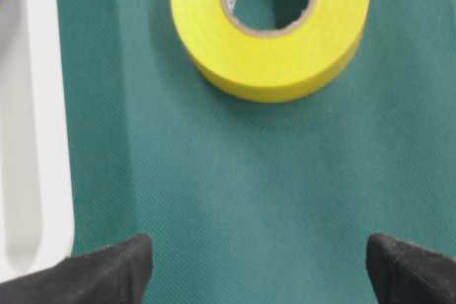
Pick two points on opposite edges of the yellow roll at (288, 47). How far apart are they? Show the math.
Real size: about 6.4 cm
Edges: (185, 47), (356, 47)
Apparent size = 356 - 185 = 171 px
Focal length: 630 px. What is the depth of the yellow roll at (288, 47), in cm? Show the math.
Distance from the camera = focal length * real size / apparent size = 630 * 6.4 / 171 = 23.6 cm
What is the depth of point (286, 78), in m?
0.23
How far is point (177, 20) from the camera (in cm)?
23.4
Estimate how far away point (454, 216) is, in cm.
23.4
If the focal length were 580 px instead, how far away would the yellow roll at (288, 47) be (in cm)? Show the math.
Distance from the camera = focal length * real size / apparent size = 580 * 6.4 / 171 = 21.7 cm
